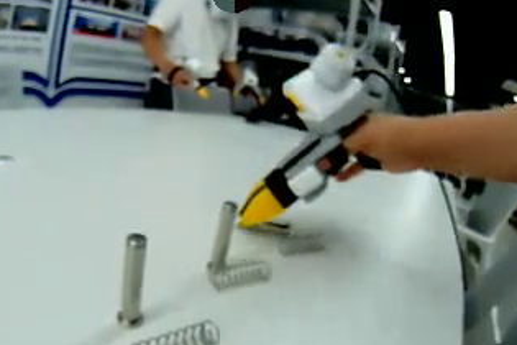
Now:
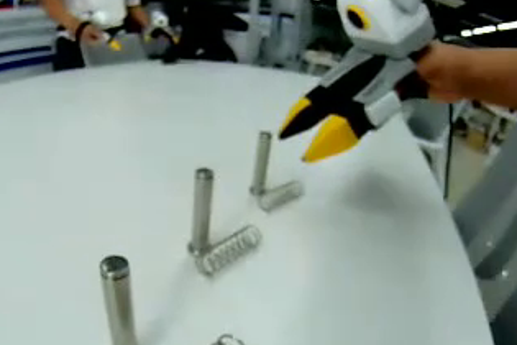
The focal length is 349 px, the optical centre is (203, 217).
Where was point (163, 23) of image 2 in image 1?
[253, 83]
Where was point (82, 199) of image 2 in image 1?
[136, 213]
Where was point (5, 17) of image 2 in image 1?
[107, 46]
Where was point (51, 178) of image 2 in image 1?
[116, 192]
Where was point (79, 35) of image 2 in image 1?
[172, 78]
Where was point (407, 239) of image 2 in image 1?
[407, 302]
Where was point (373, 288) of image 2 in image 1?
[354, 330]
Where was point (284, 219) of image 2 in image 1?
[297, 264]
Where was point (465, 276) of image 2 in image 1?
[453, 343]
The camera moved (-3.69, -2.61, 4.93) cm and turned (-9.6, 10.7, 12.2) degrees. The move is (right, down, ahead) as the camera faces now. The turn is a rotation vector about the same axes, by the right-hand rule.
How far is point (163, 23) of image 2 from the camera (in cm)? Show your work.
In image 1: (253, 83)
Lens distortion: too large to triangulate
Depth ≈ 155.5 cm
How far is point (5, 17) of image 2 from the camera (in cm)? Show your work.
In image 1: (107, 46)
Lens distortion: too large to triangulate
Depth ≈ 175.5 cm
